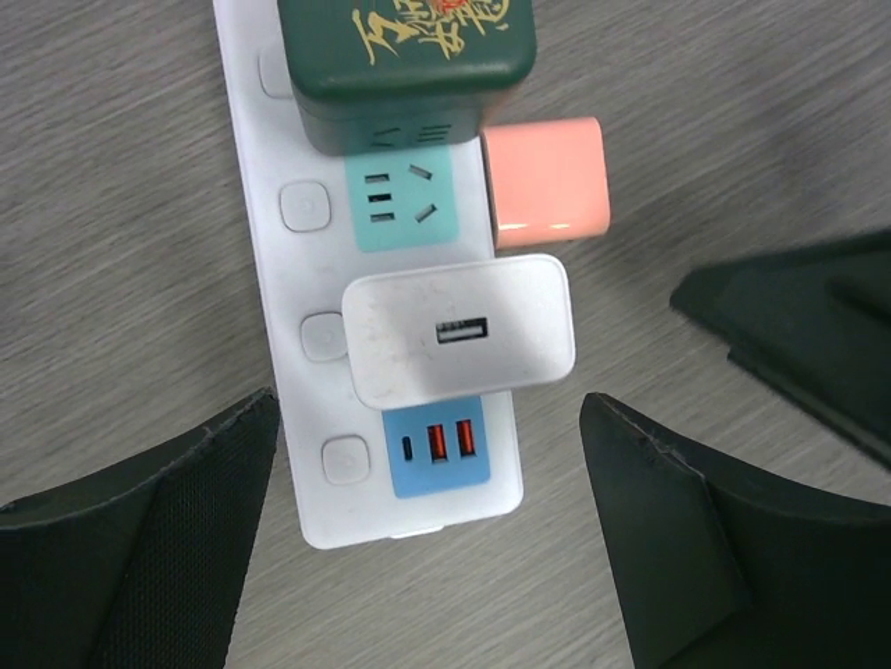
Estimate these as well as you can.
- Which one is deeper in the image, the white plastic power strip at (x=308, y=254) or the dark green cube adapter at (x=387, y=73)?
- The white plastic power strip.
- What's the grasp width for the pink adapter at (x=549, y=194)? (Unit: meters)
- About 0.041 m.
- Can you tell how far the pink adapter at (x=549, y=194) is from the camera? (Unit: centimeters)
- About 18.6 cm.
